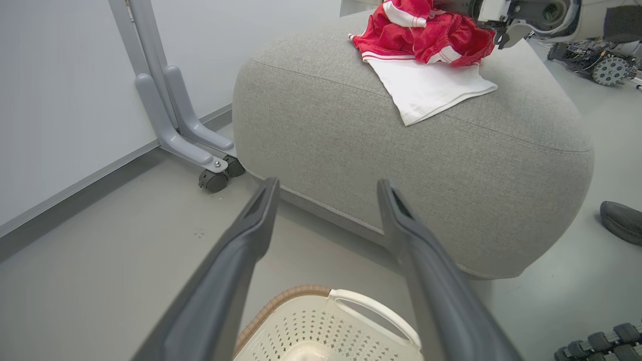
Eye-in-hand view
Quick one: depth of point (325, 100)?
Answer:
34.5 cm
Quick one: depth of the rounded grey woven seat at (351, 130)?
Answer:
33.8 cm
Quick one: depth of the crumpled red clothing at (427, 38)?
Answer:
32.2 cm
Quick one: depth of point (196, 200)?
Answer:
56.6 cm
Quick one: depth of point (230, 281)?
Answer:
6.6 cm
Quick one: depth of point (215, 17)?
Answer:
62.0 cm
